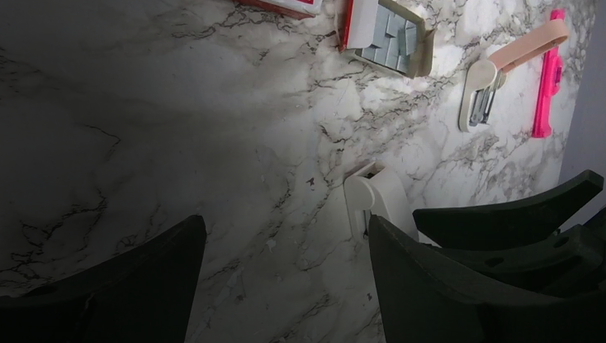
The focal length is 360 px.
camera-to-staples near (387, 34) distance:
234mm
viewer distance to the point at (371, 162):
267mm
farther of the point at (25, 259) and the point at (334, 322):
the point at (334, 322)
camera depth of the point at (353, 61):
233mm
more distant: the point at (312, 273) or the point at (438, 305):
the point at (312, 273)
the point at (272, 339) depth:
241mm
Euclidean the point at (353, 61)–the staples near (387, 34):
28mm
